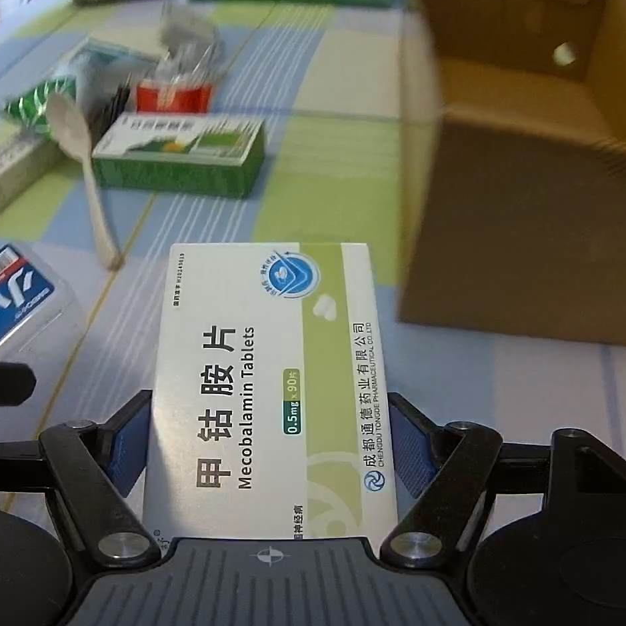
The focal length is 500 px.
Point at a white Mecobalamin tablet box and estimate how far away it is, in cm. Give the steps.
Location: (271, 386)
Opposite edges: (153, 392), (387, 391)
Apparent size = √((387 - 153)² + (392 - 391)²) = 234 px
True size ≈ 6.2 cm
Depth = focal length · true size / apparent size = 500 · 6.2 / 234 = 13.2 cm
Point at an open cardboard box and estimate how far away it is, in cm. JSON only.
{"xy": [590, 194], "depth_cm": 16.8}
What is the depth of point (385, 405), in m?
0.126
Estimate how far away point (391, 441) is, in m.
0.121
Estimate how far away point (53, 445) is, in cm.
8.3
